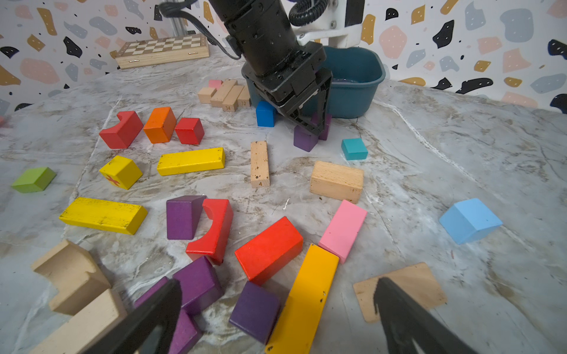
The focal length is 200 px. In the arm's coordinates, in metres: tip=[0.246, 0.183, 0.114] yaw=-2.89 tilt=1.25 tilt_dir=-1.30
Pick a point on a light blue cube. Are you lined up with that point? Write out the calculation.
Light blue cube: at (469, 220)
Spot straight below the gripper: (285, 327)
Offset right in the image: about 0.178 m
Offset up in the image: about 0.077 m
Image right, in the arm's axes = (cos(yaw), sin(yaw)) = (cos(-2.89), sin(-2.89)) = (-0.969, -0.249)
Image up, in the arm's axes = (-sin(yaw), cos(yaw)) = (0.249, -0.969)
Move = offset right * image right + offset up * image up = 0.178 * (-0.969, -0.249) + 0.077 * (0.249, -0.969) = (-0.153, -0.119) m
New position = tip + move = (0.246, 0.183) + (-0.153, -0.119) = (0.093, 0.064) m
Length of the move = sqrt((-0.153)^2 + (-0.119)^2) = 0.194 m
Lined up (within 0.02 m)? 0.194 >= 0.02, so no
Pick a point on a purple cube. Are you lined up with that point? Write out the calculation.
Purple cube: at (255, 312)
Spot straight below the gripper: (285, 327)
Offset right in the image: about -0.023 m
Offset up in the image: about 0.006 m
Image right, in the arm's axes = (cos(yaw), sin(yaw)) = (cos(-2.89), sin(-2.89)) = (-0.969, -0.249)
Image up, in the arm's axes = (-sin(yaw), cos(yaw)) = (0.249, -0.969)
Move = offset right * image right + offset up * image up = -0.023 * (-0.969, -0.249) + 0.006 * (0.249, -0.969) = (0.024, 0.000) m
New position = tip + move = (0.246, 0.183) + (0.024, 0.000) = (0.270, 0.183) m
Length of the move = sqrt(0.024^2 + 0.000^2) = 0.024 m
Lined up (within 0.02 m)? 0.024 >= 0.02, so no
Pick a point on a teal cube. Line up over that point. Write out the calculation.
Teal cube: at (353, 146)
Spot straight below the gripper: (285, 327)
Offset right in the image: about 0.100 m
Offset up in the image: about 0.200 m
Image right, in the arm's axes = (cos(yaw), sin(yaw)) = (cos(-2.89), sin(-2.89)) = (-0.969, -0.249)
Image up, in the arm's axes = (-sin(yaw), cos(yaw)) = (0.249, -0.969)
Move = offset right * image right + offset up * image up = 0.100 * (-0.969, -0.249) + 0.200 * (0.249, -0.969) = (-0.047, -0.219) m
New position = tip + move = (0.246, 0.183) + (-0.047, -0.219) = (0.199, -0.036) m
Length of the move = sqrt((-0.047)^2 + (-0.219)^2) = 0.224 m
Lined up before the move (within 0.02 m)? 0.224 >= 0.02, so no
